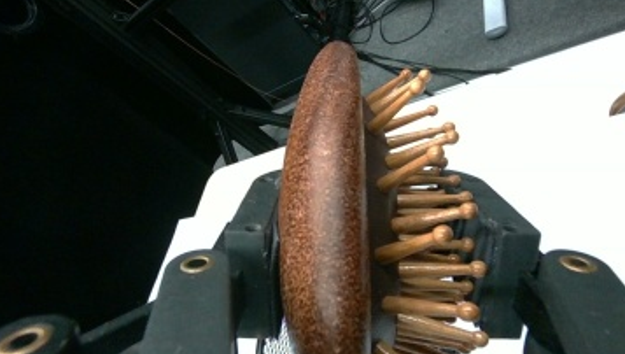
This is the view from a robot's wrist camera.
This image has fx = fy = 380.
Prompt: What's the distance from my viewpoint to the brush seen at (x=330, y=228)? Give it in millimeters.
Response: around 63 millimeters

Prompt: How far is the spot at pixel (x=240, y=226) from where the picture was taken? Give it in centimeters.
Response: around 7.8 centimeters

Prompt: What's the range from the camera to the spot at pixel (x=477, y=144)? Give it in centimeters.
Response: around 33.0 centimeters

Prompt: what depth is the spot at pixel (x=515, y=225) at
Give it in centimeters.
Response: around 7.5 centimeters

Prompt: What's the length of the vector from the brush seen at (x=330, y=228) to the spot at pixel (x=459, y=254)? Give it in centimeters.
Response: around 3.7 centimeters

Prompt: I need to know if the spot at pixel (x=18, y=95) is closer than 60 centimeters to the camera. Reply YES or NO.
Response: NO

